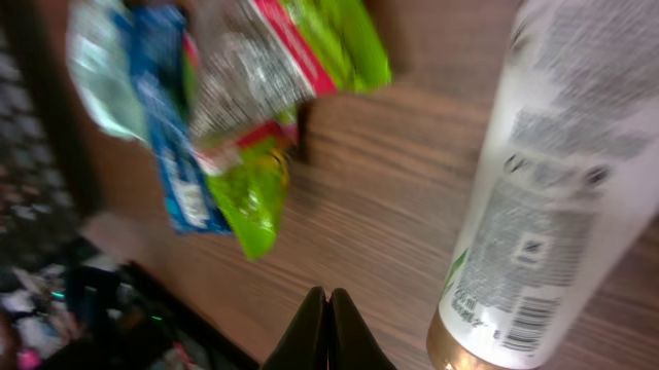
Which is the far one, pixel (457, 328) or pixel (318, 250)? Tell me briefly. I think pixel (318, 250).
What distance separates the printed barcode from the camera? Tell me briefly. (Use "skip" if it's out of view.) Roughly 12.0 centimetres from the viewpoint.
